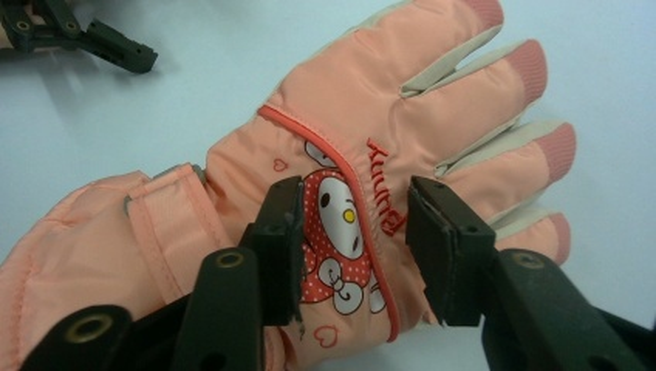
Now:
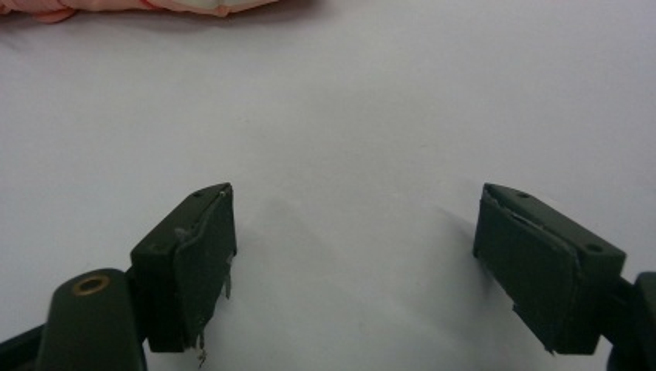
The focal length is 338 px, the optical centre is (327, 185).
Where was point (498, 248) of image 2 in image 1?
on the gripper
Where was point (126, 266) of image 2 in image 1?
on the gripper
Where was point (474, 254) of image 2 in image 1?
on the gripper
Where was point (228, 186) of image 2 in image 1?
on the gripper
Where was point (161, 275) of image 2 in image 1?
on the gripper
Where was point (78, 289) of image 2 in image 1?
on the gripper
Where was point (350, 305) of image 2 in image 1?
out of view
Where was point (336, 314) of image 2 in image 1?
out of view
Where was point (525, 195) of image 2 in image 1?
on the gripper
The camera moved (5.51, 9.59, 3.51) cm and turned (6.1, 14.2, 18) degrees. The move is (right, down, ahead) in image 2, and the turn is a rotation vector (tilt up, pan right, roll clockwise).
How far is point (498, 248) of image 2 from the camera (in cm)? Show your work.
In image 1: it moves with the camera, so can't triangulate
Depth by eye ≈ 8.0 cm
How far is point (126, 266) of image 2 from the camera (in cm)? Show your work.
In image 1: it moves with the camera, so can't triangulate
Depth by eye ≈ 10.4 cm
